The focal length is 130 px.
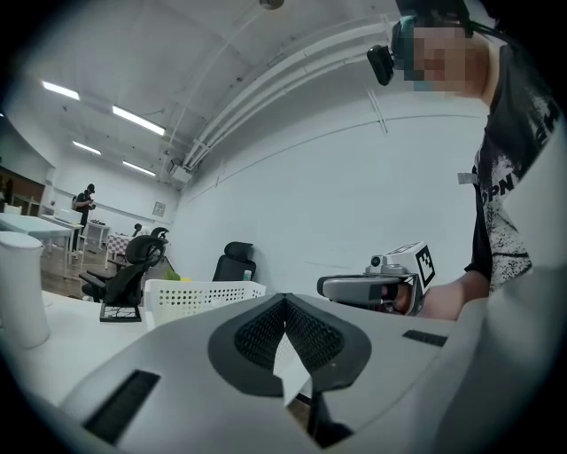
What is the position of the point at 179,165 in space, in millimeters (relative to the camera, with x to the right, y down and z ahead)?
(-2901, -1750, 2992)

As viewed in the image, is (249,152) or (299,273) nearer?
(299,273)

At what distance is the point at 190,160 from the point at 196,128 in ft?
2.72

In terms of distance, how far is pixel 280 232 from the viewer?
43.21 inches

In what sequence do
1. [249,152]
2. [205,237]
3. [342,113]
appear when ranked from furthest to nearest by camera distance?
[205,237], [249,152], [342,113]

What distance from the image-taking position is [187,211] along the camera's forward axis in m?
3.29

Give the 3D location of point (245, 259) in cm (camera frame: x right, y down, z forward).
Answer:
(-31.9, 26.8, 110.2)

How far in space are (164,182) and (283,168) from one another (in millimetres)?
5954

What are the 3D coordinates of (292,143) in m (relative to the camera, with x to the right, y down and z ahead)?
(0.100, -0.893, 1.272)

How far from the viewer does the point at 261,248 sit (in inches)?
46.58

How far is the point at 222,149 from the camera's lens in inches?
105.06

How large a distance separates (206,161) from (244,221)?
10.337 ft

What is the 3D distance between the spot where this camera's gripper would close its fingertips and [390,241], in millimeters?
772

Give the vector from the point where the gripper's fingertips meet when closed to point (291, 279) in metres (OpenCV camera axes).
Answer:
(0.048, 0.324, 0.824)

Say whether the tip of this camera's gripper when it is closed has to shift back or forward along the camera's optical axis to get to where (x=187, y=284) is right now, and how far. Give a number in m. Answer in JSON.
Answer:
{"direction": "forward", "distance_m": 0.204}

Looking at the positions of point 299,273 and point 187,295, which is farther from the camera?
point 299,273

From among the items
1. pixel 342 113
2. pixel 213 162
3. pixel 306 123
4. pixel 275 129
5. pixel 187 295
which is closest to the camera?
pixel 187 295

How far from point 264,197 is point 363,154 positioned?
948mm

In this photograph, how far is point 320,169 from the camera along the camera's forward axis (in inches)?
39.26

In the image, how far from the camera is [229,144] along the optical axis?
245.3 cm

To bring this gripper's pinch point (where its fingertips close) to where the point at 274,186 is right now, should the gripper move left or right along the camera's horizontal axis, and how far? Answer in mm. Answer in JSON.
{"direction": "left", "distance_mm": 97}

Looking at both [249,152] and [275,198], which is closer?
[275,198]

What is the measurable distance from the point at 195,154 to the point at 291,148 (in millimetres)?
2575

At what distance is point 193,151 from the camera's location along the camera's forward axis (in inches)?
87.41

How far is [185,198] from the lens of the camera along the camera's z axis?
12.913 ft

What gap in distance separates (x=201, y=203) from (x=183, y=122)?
2.10 m

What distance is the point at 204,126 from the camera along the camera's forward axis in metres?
2.23
